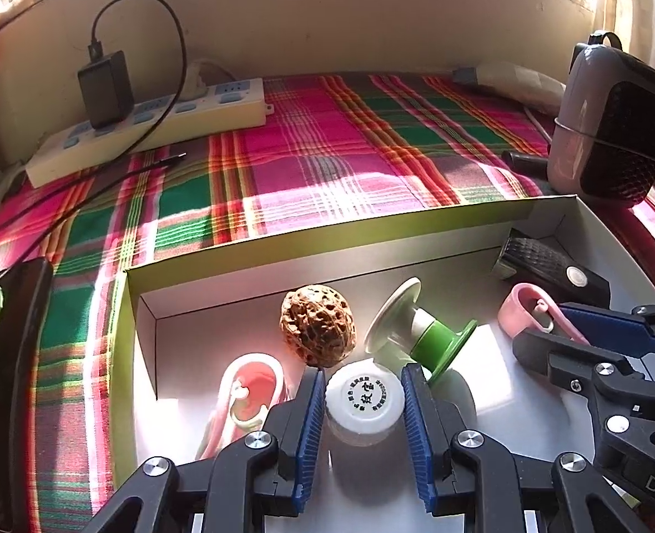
Prompt: Taking 64mm as the threshold, is the spot at x=332, y=468 beyond it from the camera? Reply YES or NO.
Response: YES

Prompt: Measure how far the spot at x=314, y=376 and the spot at x=584, y=162 are from each other. In millimeters, please. Digits only.
Response: 233

Prompt: Not the pixel distance, the real one: how far is the spot at x=593, y=454 from the spot at x=507, y=140 in millimeters? Digits only.
Response: 288

Prompt: What is the depth value of the spot at x=584, y=162 in millimeters? Digits only.
Response: 187

Prompt: If I'm looking through this camera, how far away is the spot at x=462, y=454 in millimeters? Digits only.
Response: 68

Prompt: The spot at x=593, y=454 vs the spot at x=483, y=126: is the first one nearer the camera? Reply YES or NO.
Response: YES

Prompt: Which of the spot at x=314, y=376 or the spot at x=507, y=140 is the shorter distance from the camera?
Response: spot at x=314, y=376

Prompt: Tell me the distance between the spot at x=462, y=454 and the spot at x=483, y=126. In millimeters, please. Digits only.
Response: 329

